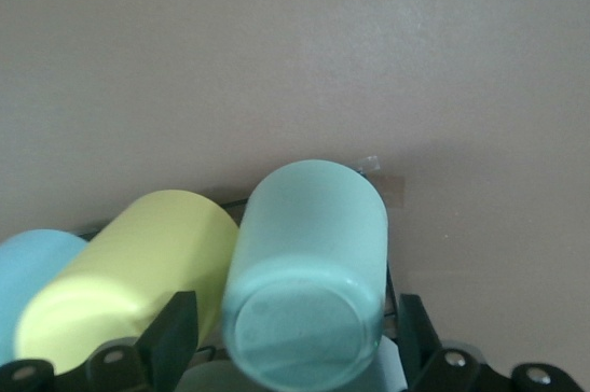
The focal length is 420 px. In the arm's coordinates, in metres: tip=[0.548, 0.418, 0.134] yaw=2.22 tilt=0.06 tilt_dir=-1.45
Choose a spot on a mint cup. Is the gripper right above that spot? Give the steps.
Mint cup: pixel (311, 253)
Going straight down, the gripper lands at: (301, 309)
Gap right in the picture ≈ 0.006 m
Gap up in the picture ≈ 0.029 m
Picture right, in the arm's axes = (cos(yaw), sin(yaw)) = (cos(2.22), sin(2.22)) = (-0.605, 0.797)
Picture up, in the arm's axes = (-sin(yaw), cos(yaw)) = (-0.797, -0.605)
Move = gap right · picture right + gap up · picture up = 0.006 · (-0.605, 0.797) + 0.029 · (-0.797, -0.605) = (-0.027, -0.013) m
Goal = tip + move = (0.548, 0.418) + (-0.027, -0.013) = (0.521, 0.405) m
Distance to move = √((-0.027)² + (-0.013)²) = 0.030 m
Lined up (within 0.02 m)? 0.030 ≥ 0.02, so no
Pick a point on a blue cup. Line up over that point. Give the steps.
Blue cup: pixel (23, 269)
Going straight down, the gripper lands at: (301, 309)
Gap right in the picture ≈ -0.128 m
Gap up in the picture ≈ 0.009 m
Picture right, in the arm's axes = (cos(yaw), sin(yaw)) = (cos(2.22), sin(2.22)) = (-0.605, 0.797)
Picture up, in the arm's axes = (-sin(yaw), cos(yaw)) = (-0.797, -0.605)
Move = gap right · picture right + gap up · picture up = -0.128 · (-0.605, 0.797) + 0.009 · (-0.797, -0.605) = (0.070, -0.107) m
Goal = tip + move = (0.548, 0.418) + (0.070, -0.107) = (0.618, 0.311) m
Distance to move = √(0.070² + (-0.107)²) = 0.128 m
Lined up already (within 0.02 m)? 0.128 ≥ 0.02, so no
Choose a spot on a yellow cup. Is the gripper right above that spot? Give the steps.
Yellow cup: pixel (131, 274)
Going straight down, the gripper lands at: (301, 309)
Gap right in the picture ≈ -0.058 m
Gap up in the picture ≈ 0.021 m
Picture right, in the arm's axes = (cos(yaw), sin(yaw)) = (cos(2.22), sin(2.22)) = (-0.605, 0.797)
Picture up, in the arm's axes = (-sin(yaw), cos(yaw)) = (-0.797, -0.605)
Move = gap right · picture right + gap up · picture up = -0.058 · (-0.605, 0.797) + 0.021 · (-0.797, -0.605) = (0.018, -0.059) m
Goal = tip + move = (0.548, 0.418) + (0.018, -0.059) = (0.566, 0.359) m
Distance to move = √(0.018² + (-0.059)²) = 0.062 m
Lined up (within 0.02 m)? 0.062 ≥ 0.02, so no
